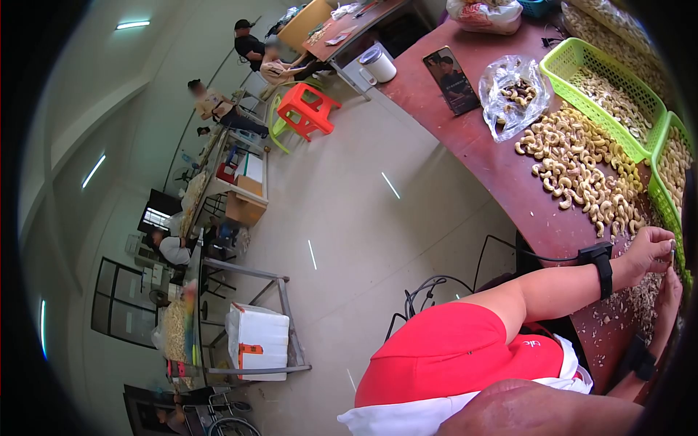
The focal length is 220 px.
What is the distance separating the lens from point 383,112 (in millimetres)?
1561

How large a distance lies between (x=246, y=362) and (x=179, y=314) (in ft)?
1.567

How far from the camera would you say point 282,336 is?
1.206 meters

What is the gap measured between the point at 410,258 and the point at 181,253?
2.378 m

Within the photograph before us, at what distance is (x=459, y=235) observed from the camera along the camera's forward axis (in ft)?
2.954

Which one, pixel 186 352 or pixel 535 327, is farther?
pixel 186 352

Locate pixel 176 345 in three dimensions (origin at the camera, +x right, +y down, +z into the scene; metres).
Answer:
(-0.978, 0.677, 0.738)

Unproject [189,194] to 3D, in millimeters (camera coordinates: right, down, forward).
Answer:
(-2148, -316, 2221)

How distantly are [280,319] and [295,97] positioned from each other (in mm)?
1698

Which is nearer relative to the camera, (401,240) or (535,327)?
(535,327)

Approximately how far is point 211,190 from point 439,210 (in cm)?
209.7

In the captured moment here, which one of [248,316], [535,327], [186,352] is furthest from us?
[248,316]

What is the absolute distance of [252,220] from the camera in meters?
2.354

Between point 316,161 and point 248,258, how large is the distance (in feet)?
4.391

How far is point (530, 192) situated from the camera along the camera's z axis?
0.327 meters

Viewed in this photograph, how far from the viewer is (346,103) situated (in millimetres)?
1914

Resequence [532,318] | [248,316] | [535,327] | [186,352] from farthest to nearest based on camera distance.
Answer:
[248,316] > [186,352] > [535,327] > [532,318]

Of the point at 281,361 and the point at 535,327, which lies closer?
the point at 535,327

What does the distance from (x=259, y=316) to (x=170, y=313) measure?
579 millimetres

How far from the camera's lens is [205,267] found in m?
2.007

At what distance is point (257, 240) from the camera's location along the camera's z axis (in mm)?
2251

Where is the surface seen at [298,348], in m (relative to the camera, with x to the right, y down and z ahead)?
(-0.402, 0.845, 1.249)

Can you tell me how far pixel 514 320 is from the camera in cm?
18.5
